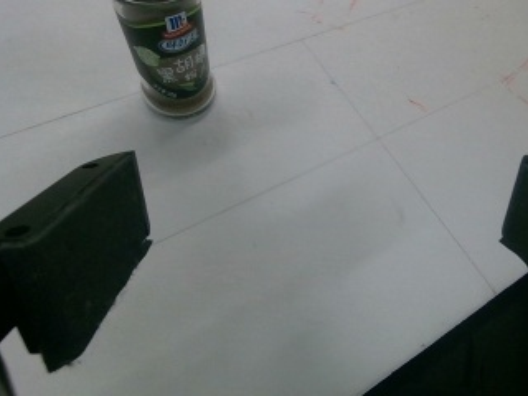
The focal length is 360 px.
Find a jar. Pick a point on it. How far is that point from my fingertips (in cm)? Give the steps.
Where the fingertips would meet: pixel (319, 182), depth ≈ 10.8 cm
Jar: pixel (160, 23), depth ≈ 15.2 cm
Forward = object depth - fingertip depth = 15.2 - 10.8 = 4.4 cm
Right of the fingertips ≈ -6.6 cm
Down from the fingertips ≈ -7.0 cm
Total distance = sqrt(forward^2 + right^2 + down^2) = sqrt(4.4^2 + (-6.6)^2 + (-7.0)^2) = 10.6 cm
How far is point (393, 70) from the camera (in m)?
0.246
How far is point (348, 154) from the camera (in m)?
0.211
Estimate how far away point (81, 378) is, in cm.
14.6
